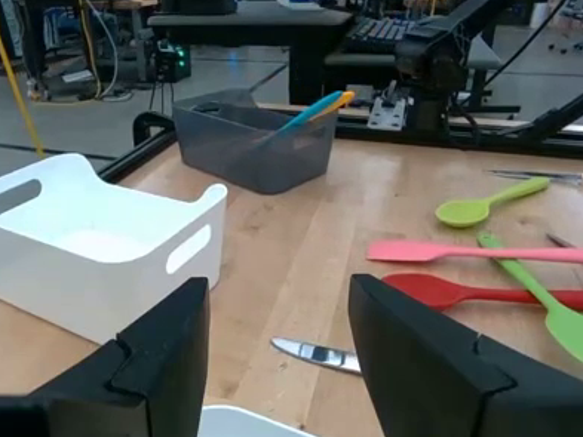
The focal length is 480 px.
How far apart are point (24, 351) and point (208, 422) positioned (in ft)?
0.660

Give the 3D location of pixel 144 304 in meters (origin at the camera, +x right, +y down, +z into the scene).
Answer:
(-0.096, 0.056, 0.304)

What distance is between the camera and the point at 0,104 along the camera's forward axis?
3.858m

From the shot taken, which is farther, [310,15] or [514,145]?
[310,15]

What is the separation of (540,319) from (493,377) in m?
0.353

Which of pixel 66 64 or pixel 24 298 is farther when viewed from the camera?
pixel 66 64

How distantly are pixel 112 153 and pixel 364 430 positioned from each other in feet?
9.809

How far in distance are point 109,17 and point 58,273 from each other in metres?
4.392

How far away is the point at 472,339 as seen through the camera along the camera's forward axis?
7.6 centimetres

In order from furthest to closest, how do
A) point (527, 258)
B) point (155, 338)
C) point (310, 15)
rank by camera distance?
point (310, 15) > point (527, 258) > point (155, 338)

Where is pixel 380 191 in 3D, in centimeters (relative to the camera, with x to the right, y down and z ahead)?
(10.1, -3.1, 57.6)

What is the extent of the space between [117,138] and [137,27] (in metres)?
1.394

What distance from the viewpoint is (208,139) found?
1.893 ft

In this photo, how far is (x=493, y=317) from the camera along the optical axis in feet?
1.234

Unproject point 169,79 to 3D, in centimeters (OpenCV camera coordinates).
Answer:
(-97.2, -111.3, 372.1)

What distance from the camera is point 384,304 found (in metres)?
0.090

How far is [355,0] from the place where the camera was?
580 mm

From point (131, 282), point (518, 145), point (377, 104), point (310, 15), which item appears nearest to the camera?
point (131, 282)

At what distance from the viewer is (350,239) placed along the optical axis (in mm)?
475

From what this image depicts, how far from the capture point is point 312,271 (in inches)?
16.62

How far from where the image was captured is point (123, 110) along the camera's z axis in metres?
3.844

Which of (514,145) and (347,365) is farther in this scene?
(514,145)

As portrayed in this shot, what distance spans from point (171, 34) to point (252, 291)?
0.899 metres
